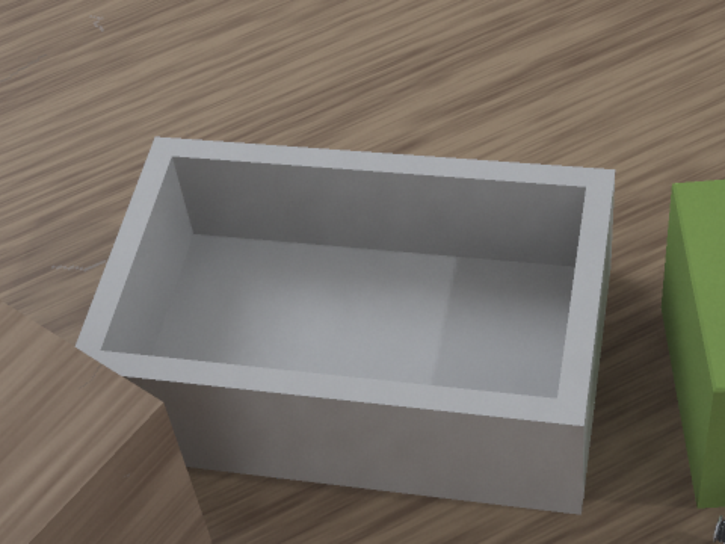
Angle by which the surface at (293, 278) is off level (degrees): 0
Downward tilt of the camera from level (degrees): 50
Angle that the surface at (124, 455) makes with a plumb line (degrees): 1
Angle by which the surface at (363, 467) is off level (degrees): 90
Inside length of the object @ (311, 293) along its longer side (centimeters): 8
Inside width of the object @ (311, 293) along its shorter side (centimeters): 5
